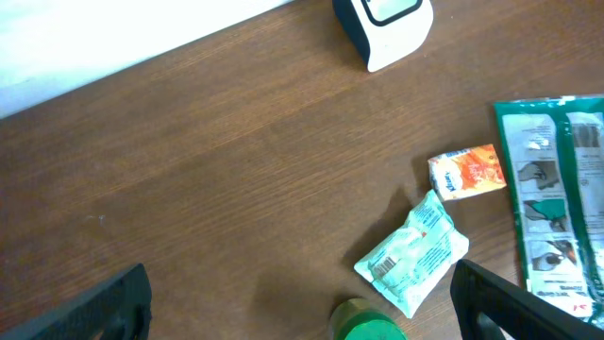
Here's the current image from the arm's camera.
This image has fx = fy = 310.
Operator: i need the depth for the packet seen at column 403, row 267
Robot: Approx. 13.4 in
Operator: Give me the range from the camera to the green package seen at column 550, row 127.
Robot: Approx. 15.3 in
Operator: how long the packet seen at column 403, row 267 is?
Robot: Approx. 4.4 in
